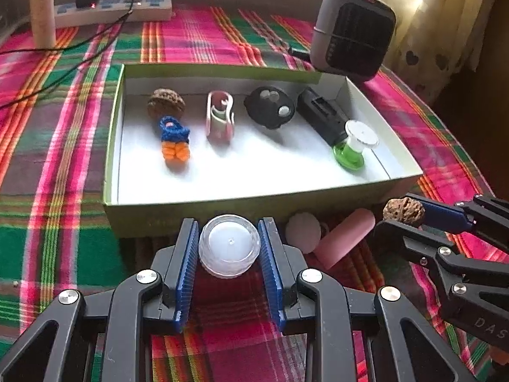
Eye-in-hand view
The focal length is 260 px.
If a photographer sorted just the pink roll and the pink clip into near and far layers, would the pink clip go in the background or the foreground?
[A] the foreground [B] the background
B

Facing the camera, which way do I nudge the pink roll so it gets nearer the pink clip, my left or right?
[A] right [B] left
A

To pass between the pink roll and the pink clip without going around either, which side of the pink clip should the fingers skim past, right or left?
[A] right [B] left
A

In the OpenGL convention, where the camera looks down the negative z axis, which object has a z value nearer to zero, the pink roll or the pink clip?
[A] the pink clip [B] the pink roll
B

